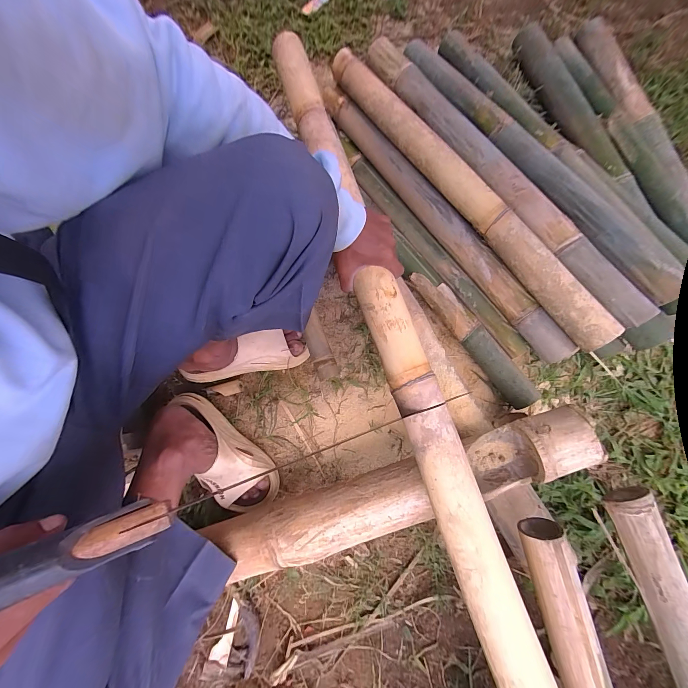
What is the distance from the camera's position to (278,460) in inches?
23.02

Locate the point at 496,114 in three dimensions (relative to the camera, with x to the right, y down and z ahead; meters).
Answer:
(0.278, -0.418, 0.533)

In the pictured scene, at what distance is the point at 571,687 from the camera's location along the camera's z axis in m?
0.376

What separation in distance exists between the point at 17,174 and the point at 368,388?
20.43 inches

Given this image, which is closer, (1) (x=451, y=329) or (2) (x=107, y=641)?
(2) (x=107, y=641)

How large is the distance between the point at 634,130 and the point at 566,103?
139 mm

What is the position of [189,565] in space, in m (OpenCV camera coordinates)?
(-0.217, 0.312, 0.411)

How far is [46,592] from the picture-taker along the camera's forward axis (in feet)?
0.650

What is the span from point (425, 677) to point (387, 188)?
3.019 feet

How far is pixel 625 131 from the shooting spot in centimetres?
57.6

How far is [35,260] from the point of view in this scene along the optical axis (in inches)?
9.24

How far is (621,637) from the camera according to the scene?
0.519 meters

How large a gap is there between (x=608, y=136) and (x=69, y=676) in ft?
3.597

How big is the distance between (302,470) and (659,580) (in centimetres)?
54.9

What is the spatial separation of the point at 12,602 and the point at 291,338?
44.7 cm

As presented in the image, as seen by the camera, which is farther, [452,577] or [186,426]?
[452,577]

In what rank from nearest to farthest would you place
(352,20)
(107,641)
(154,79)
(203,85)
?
(154,79) < (203,85) < (107,641) < (352,20)

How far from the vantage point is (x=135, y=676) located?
0.300 metres

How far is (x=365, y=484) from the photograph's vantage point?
45.2cm

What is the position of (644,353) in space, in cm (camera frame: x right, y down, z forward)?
(58.6, 1.9, 56.9)

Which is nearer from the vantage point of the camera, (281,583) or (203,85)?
(203,85)

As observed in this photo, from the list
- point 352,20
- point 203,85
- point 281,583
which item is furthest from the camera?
point 352,20

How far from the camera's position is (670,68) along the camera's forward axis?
0.613 meters
